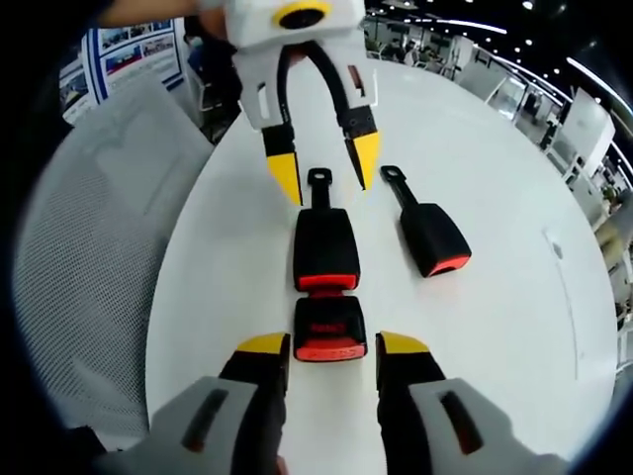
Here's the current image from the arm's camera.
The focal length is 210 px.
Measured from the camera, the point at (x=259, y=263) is 0.18 meters away.
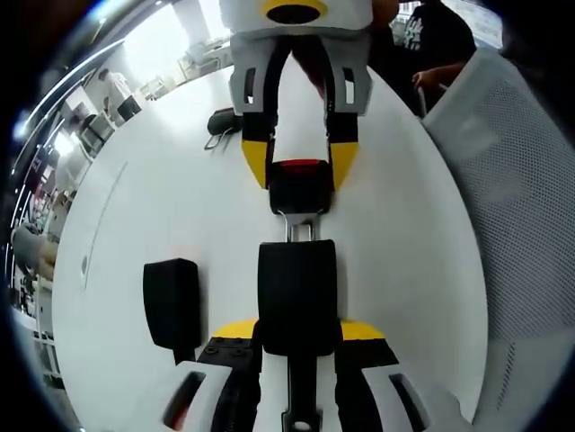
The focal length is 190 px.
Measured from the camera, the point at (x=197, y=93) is 0.35 meters away.
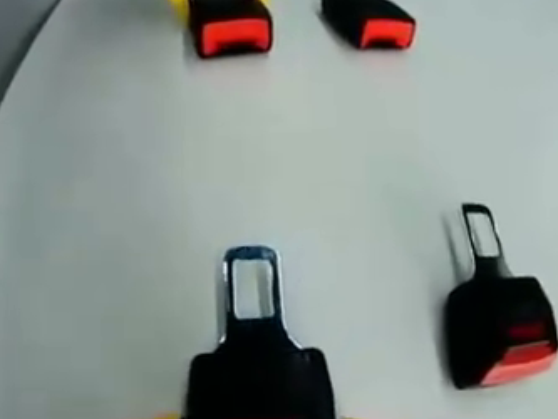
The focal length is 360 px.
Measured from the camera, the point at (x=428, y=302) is 0.15 meters away.
